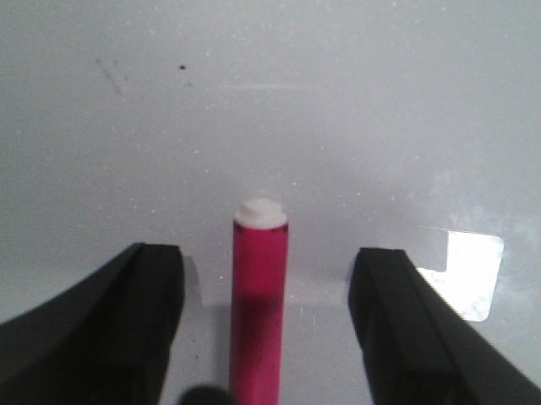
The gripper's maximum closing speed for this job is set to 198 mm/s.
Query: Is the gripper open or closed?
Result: Open
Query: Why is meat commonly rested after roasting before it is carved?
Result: Resting allows the juices to redistribute, so that less liquid is lost when the meat is cut.
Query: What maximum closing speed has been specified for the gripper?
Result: 198 mm/s
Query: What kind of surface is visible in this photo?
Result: A smooth, plain grey surface
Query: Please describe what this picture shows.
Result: A pink-red cylindrical object with a whitish end lies between two dark gripper fingers over a grey surface, with a pale rectangular patch at the right.
Query: Compute the depth of the pink marker at column 258, row 304 in camera coordinates. Measure in m. Reply in plain English.
Result: The distance between the camera and the pink marker at column 258, row 304 comes out to 0.121 m.
